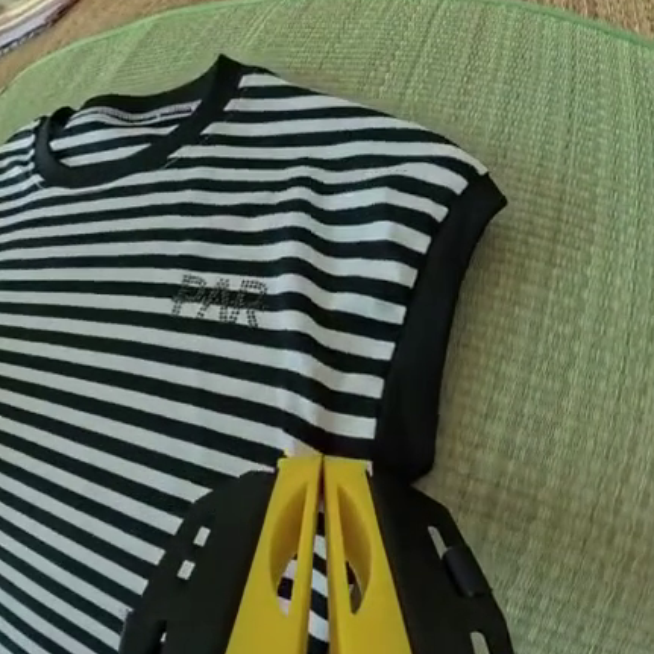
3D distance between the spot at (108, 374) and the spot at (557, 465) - 27.2 cm.
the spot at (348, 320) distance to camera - 22.8 cm.
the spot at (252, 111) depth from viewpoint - 31.0 cm.
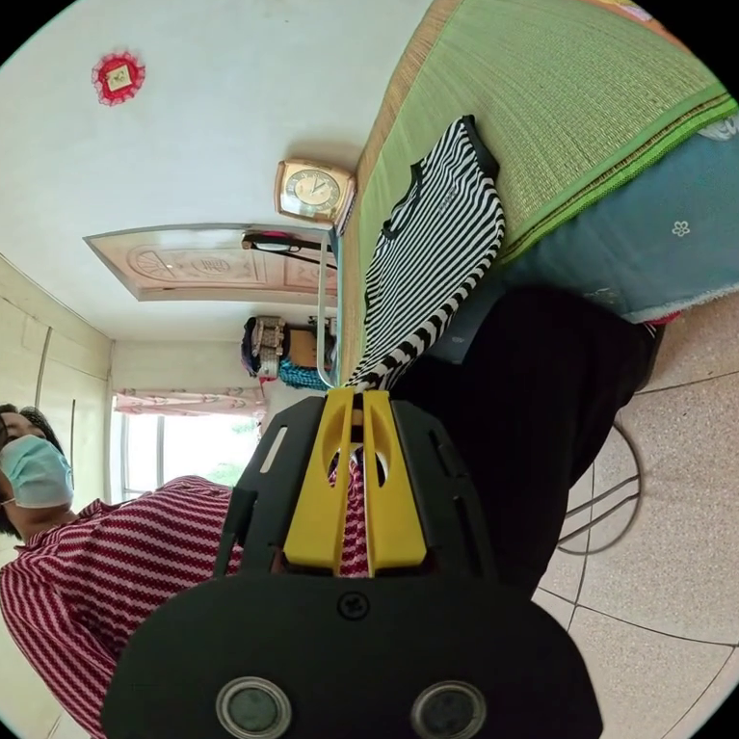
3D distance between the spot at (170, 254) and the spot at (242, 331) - 159.6 cm.
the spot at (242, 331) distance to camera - 323.7 cm.
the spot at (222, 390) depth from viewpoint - 328.9 cm.
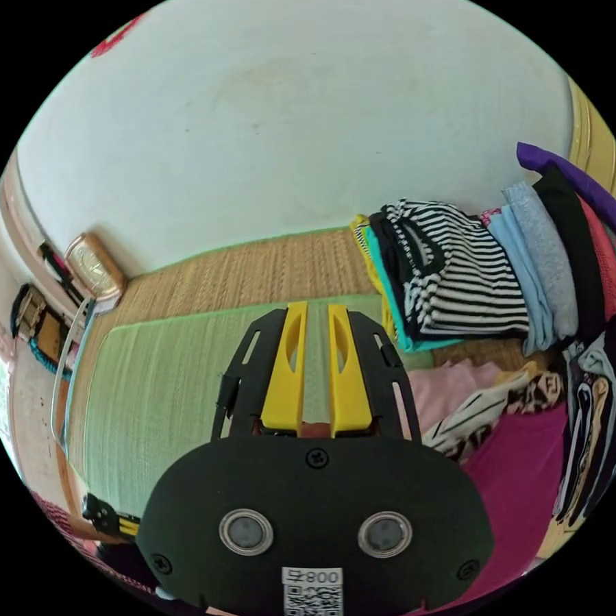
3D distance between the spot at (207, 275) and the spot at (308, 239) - 36.5 cm.
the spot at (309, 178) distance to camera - 45.6 cm.
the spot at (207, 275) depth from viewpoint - 60.8 cm.
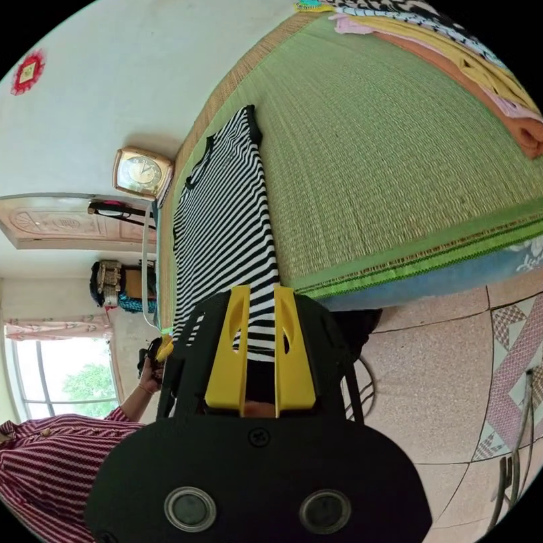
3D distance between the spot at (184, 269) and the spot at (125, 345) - 310.2 cm.
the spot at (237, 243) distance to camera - 41.7 cm.
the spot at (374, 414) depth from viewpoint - 65.4 cm.
